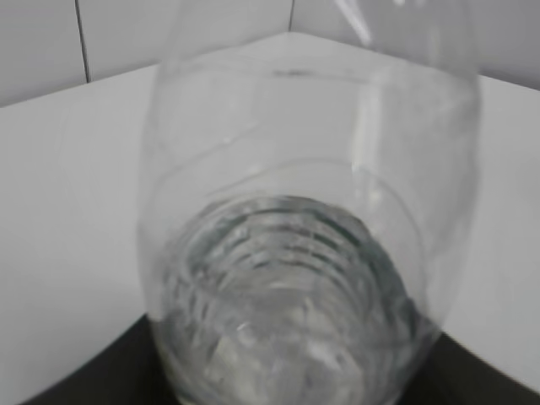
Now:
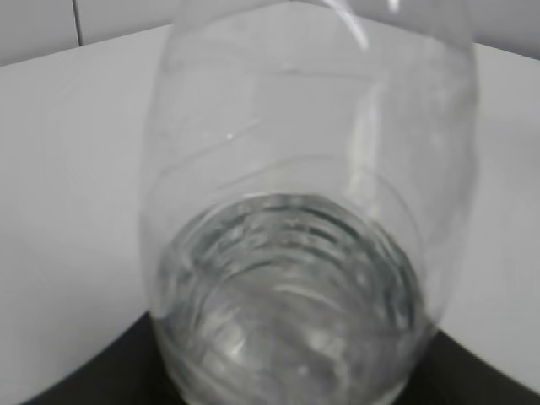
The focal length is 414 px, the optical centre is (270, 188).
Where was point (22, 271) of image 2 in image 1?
[34, 306]
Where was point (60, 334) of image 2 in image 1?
[71, 368]
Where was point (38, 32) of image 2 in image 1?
[47, 70]
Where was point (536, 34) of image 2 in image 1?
[527, 61]
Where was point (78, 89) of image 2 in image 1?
[86, 125]
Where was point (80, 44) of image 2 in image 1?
[87, 81]
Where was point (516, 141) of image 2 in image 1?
[508, 169]
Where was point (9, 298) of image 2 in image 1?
[22, 333]
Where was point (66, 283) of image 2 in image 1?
[76, 317]
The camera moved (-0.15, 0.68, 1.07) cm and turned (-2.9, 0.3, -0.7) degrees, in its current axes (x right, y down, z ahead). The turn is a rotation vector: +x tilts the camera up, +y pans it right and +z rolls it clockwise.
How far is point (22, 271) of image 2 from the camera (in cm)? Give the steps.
In image 1: (34, 306)
Lens distortion: small
Corrected for the turn = (34, 306) rotated by (2.9, -0.3, 0.7) degrees = (33, 281)
Shift in x = 33 - 22 = 11 px
Pixels from centre = 33 - 270 = -237 px
Depth = (focal length * move right - pixels from centre * move ahead) / shift = (414 * (-0.15) - (-237) * 1.07) / 11 = (-62.1 - (-253.59)) / 11 = 191.49 / 11 = 17.4 cm
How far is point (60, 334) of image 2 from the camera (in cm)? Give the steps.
In image 1: (71, 368)
Lens distortion: small
Corrected for the turn = (71, 368) rotated by (2.9, -0.3, 0.7) degrees = (70, 342)
Shift in x = 70 - 60 = 10 px
Pixels from centre = 70 - 270 = -200 px
Depth = (focal length * move right - pixels from centre * move ahead) / shift = (414 * (-0.15) - (-200) * 1.07) / 10 = (-62.1 - (-214)) / 10 = 151.9 / 10 = 15.2 cm
